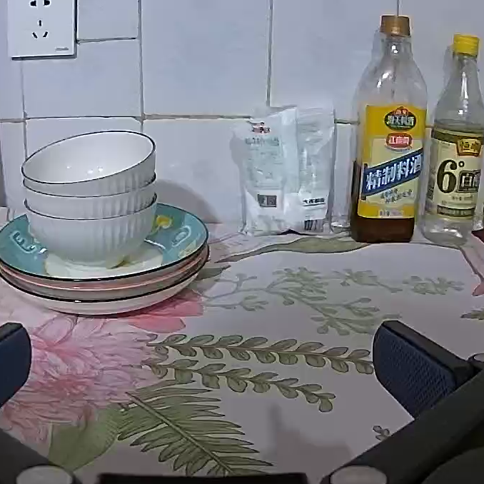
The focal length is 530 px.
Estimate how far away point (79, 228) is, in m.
0.426
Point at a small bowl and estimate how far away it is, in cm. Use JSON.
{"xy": [95, 242], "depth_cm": 43.5}
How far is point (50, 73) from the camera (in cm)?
61.6
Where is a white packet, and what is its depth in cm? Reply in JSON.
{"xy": [270, 168], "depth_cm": 59.4}
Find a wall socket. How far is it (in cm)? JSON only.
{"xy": [43, 10], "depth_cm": 58.5}
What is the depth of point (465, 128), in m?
0.553
